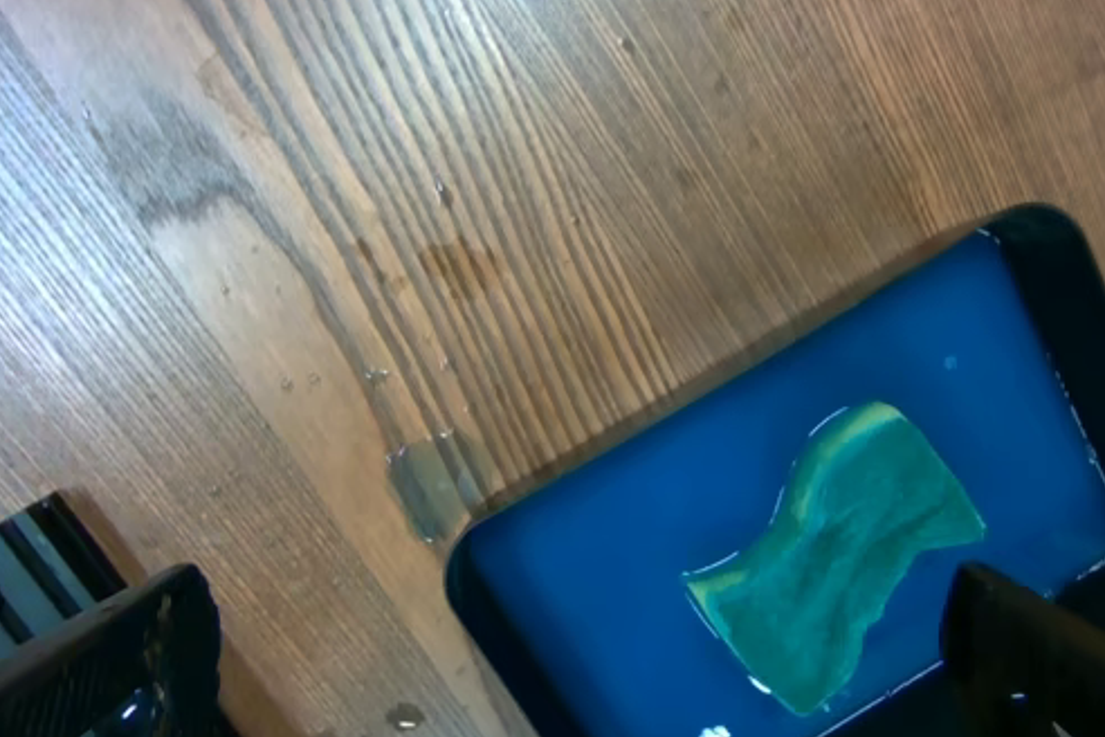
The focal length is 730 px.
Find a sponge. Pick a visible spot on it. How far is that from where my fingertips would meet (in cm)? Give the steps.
Where the fingertips would meet: at (572, 604), depth ~ 9.5 cm
Sponge: at (877, 508), depth ~ 28.1 cm
Ahead = object depth - fingertip depth = 28.1 - 9.5 = 18.6 cm
Right of the fingertips ~ 11.6 cm
Down from the fingertips ~ 2.9 cm
Straight-line distance = sqrt(ahead**2 + right**2 + down**2) = sqrt(18.6**2 + 11.6**2 + 2.9**2) = 22.1 cm
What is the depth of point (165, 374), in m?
0.28
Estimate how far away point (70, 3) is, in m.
0.26
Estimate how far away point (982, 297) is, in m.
0.30
